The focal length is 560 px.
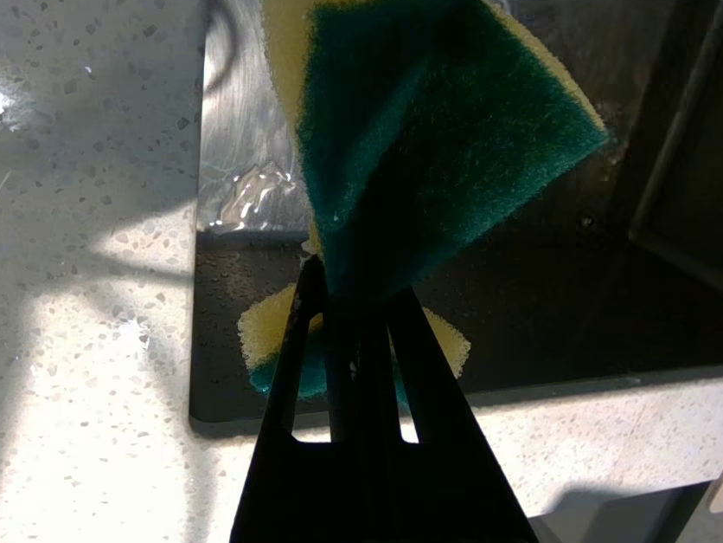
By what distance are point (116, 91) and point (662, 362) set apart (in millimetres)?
362

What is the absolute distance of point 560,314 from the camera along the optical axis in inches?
16.58

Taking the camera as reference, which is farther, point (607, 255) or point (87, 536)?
point (607, 255)

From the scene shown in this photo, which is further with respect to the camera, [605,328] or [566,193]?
[566,193]

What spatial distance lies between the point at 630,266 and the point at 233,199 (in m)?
0.354

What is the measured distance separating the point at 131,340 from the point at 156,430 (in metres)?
0.047

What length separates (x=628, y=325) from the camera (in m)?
0.426

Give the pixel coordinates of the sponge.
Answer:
(429, 137)

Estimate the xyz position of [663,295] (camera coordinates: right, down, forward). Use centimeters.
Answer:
(24.3, 2.0, 48.7)

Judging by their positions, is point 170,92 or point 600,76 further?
point 600,76

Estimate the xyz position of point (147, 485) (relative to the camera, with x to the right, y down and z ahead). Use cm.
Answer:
(-9.6, 9.6, 24.1)

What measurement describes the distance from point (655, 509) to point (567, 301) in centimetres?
30.1

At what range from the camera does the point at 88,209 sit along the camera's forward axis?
0.183 m

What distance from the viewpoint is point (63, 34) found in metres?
0.161

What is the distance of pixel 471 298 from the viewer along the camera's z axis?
1.377ft

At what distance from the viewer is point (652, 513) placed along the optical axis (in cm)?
60.0

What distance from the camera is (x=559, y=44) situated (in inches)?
19.15

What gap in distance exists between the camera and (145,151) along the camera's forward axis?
0.601 ft
